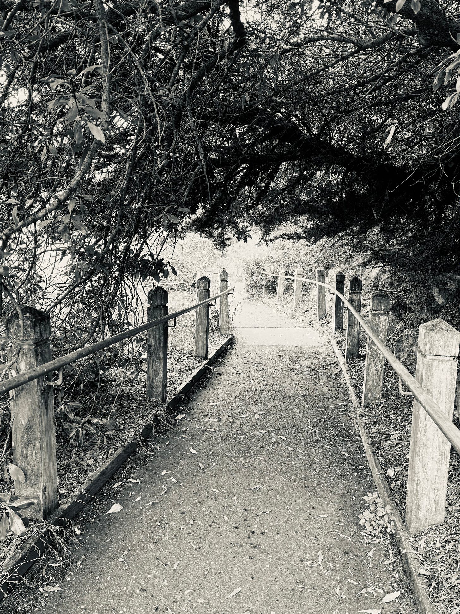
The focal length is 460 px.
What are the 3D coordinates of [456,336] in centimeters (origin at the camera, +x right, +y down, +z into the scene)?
(131, 17, 266)

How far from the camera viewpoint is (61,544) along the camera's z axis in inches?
112

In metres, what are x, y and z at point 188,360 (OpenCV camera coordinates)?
(-0.67, 0.86, 7.36)

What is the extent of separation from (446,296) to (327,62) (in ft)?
9.37

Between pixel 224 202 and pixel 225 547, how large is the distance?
383 cm

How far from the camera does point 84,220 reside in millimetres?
3973

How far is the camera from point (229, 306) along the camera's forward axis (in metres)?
16.4

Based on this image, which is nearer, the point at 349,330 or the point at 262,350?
the point at 349,330

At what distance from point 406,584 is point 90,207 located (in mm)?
3455

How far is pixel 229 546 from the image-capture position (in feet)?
9.68

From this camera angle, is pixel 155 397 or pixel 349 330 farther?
pixel 349 330

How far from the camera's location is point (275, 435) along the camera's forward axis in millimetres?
4789

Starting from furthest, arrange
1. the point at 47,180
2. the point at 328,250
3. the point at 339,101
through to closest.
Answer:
the point at 328,250
the point at 339,101
the point at 47,180

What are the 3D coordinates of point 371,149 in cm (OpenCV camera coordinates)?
(155, -172, 502)

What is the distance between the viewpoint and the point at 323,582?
8.58ft

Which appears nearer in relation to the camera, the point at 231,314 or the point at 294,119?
the point at 294,119

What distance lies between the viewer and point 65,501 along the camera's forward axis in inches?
126

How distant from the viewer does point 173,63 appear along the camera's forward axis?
162 inches

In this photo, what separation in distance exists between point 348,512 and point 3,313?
2951 millimetres

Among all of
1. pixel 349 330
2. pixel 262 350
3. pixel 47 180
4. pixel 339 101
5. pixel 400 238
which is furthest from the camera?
pixel 262 350

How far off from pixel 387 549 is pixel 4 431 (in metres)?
3.24

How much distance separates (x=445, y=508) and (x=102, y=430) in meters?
2.97

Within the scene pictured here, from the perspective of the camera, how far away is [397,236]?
585 centimetres
